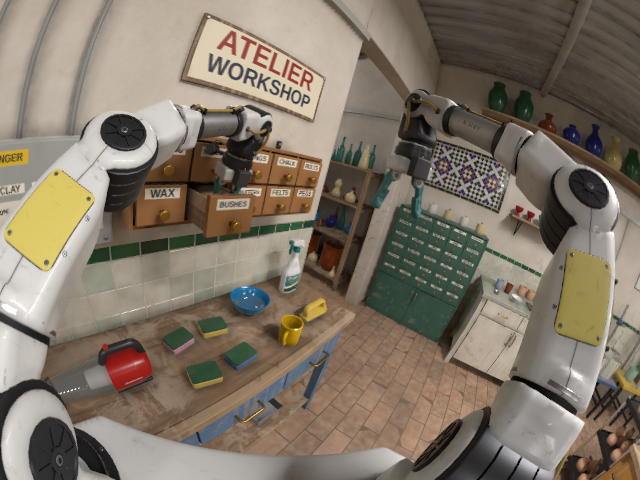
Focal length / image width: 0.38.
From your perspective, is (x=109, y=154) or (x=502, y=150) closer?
(x=109, y=154)

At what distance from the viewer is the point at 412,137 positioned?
367mm

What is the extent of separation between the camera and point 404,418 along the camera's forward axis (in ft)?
4.505

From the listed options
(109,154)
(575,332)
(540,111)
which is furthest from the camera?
(540,111)

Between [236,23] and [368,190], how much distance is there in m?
2.667

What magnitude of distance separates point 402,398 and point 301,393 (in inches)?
31.82

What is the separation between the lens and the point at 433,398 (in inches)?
62.19

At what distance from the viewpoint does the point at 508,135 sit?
0.730 ft

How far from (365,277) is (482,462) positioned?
2.590 meters

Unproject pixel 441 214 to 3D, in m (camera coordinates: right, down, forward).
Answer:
(1.398, -0.293, 2.551)

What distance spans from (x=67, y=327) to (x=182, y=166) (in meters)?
0.652

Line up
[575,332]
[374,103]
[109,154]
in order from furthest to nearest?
[374,103]
[109,154]
[575,332]

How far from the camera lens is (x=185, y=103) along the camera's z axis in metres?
0.550

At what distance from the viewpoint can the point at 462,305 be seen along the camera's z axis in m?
2.503

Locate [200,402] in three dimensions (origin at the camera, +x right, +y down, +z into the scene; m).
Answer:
(-0.318, 0.433, 0.492)

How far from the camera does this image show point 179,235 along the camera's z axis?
718 mm

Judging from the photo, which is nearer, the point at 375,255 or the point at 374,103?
the point at 375,255

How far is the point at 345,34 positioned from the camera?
0.895 metres

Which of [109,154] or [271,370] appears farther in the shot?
[271,370]

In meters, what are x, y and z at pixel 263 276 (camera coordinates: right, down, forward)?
(-0.280, 0.181, 1.175)

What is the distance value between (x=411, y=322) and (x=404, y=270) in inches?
24.05

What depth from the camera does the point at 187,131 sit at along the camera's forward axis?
0.265 m

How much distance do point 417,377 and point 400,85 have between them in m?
2.530
